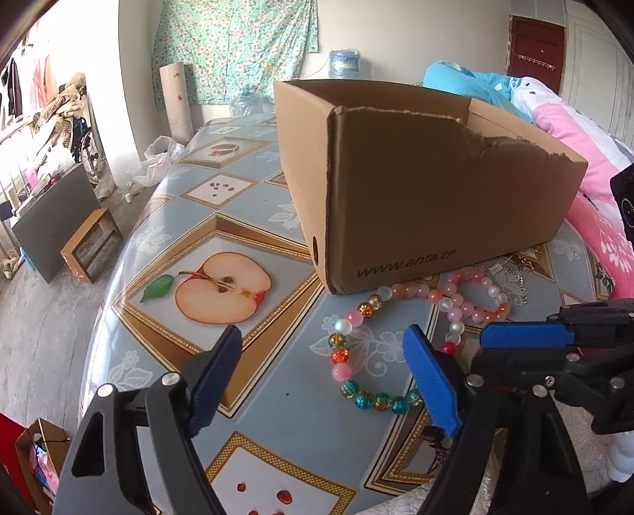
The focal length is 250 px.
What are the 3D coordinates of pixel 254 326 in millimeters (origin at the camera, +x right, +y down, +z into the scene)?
(-39, 42, 147)

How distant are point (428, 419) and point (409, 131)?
0.464 feet

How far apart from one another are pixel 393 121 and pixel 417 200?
4.6 cm

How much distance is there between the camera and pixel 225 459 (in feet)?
0.287

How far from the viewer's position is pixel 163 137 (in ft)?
4.599

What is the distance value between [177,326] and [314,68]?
2226mm

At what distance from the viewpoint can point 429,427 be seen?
101 millimetres

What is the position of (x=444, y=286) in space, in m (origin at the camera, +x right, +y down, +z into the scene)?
(0.094, 0.020, 0.166)

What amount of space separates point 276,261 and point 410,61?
2.493 meters

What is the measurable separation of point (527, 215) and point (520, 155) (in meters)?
0.075

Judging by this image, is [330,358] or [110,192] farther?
[110,192]

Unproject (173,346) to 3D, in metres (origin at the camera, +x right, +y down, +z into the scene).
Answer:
(-0.091, 0.055, 0.131)

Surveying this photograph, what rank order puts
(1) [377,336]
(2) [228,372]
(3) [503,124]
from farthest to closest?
1. (3) [503,124]
2. (1) [377,336]
3. (2) [228,372]

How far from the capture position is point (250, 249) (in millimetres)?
198

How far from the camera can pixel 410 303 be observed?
15.8 centimetres

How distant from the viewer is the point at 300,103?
13.2cm

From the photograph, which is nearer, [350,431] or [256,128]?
[350,431]

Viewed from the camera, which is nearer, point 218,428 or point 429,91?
point 218,428

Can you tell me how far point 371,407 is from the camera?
0.364 ft

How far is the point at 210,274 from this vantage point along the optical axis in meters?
0.176

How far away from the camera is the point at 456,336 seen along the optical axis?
0.443 ft

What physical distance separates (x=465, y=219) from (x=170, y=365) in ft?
0.673

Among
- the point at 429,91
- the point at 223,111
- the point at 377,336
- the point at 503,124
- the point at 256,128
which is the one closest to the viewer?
the point at 377,336
